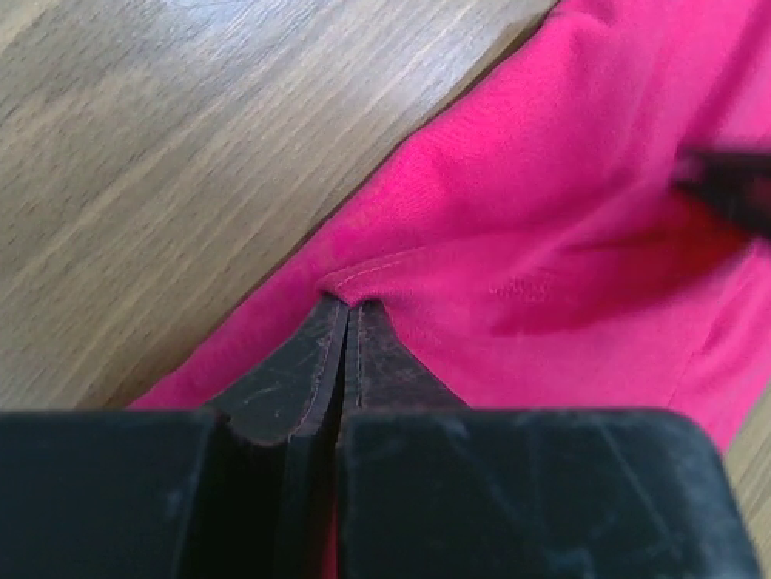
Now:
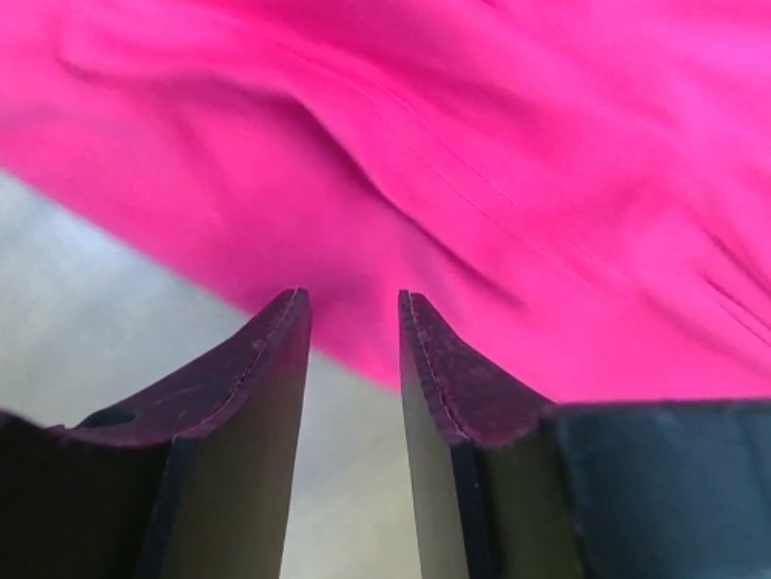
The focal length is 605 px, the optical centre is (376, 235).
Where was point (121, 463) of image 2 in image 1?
on the gripper
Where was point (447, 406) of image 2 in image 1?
on the gripper
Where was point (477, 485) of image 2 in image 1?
on the gripper
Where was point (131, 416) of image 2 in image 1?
on the gripper
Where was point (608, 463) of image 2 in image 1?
on the gripper
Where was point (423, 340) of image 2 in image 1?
on the gripper
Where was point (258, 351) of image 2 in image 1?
on the gripper
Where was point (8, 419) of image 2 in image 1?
on the gripper
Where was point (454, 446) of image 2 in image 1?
on the gripper
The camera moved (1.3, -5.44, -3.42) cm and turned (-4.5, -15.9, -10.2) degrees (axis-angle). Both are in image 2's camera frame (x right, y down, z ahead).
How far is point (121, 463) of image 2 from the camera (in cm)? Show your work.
In image 1: it moves with the camera, so can't triangulate
Depth ~ 4.4 cm
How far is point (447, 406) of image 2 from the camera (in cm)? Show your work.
In image 1: it moves with the camera, so can't triangulate
Depth ~ 7.7 cm
